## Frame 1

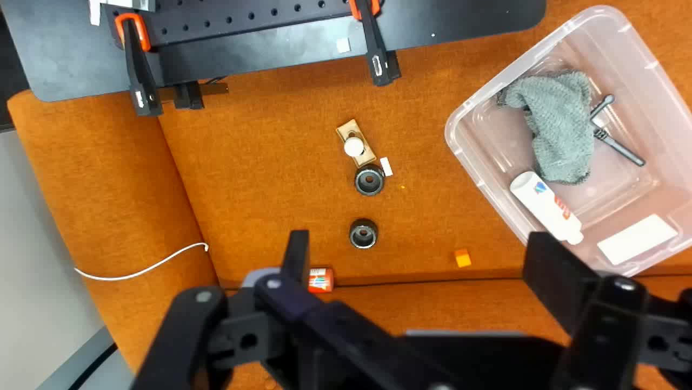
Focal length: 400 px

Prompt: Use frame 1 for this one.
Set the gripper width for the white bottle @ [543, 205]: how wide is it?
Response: Around 5.1 cm.

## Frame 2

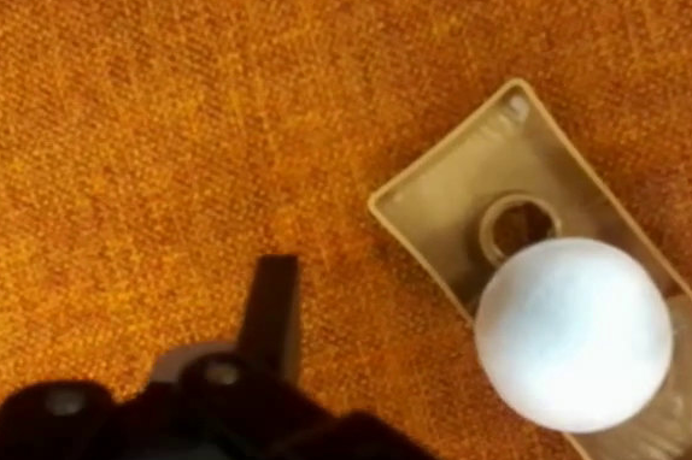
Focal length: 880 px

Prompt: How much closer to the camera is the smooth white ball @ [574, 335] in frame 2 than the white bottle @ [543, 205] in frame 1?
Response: 55.8 cm.

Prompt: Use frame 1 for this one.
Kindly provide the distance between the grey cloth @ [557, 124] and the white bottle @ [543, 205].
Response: Around 14.9 cm.

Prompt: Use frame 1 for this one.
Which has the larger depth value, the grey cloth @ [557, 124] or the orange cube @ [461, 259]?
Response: The orange cube.

